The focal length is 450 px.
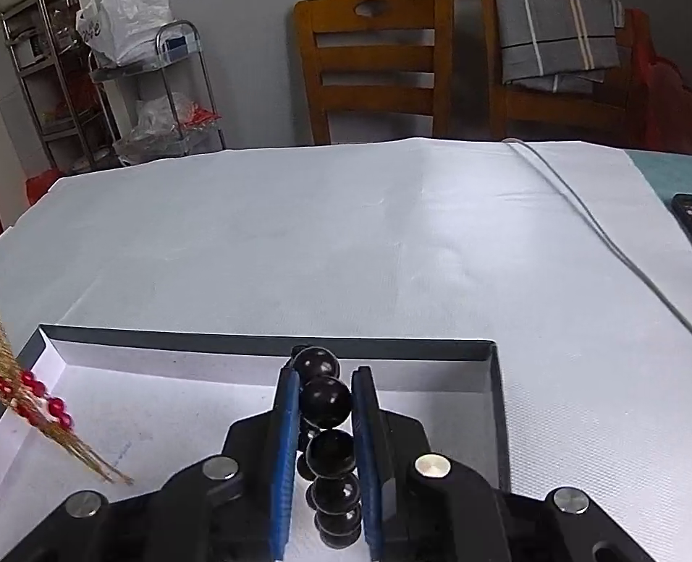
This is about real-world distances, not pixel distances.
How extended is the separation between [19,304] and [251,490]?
41.2cm

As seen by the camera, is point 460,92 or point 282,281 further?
point 460,92

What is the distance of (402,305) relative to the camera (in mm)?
298

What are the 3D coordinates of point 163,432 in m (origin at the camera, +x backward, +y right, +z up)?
(-0.232, -0.105, -0.089)

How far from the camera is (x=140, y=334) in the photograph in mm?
244

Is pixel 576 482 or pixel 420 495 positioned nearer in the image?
pixel 420 495

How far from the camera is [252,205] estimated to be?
0.425m

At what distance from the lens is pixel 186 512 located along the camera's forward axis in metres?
0.060

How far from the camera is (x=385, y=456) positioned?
78mm

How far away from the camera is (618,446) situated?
0.635ft

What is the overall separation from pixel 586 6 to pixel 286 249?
940 millimetres

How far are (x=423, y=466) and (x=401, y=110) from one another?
1112 millimetres

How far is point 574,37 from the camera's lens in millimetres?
805

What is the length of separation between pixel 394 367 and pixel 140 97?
1297 millimetres

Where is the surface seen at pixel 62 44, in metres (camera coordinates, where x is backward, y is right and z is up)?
(-1.747, -1.474, 1.252)

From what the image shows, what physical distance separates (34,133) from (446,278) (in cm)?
263.2

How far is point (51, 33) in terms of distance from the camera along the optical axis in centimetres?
164.9

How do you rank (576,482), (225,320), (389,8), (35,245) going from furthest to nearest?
(389,8) → (35,245) → (225,320) → (576,482)

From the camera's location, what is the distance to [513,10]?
0.825 meters

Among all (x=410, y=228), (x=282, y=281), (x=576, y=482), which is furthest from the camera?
(x=410, y=228)

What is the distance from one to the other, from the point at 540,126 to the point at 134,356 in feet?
3.399

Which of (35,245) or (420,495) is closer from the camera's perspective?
(420,495)

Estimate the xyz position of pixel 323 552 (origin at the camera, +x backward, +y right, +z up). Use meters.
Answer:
(-0.175, -0.009, -0.123)
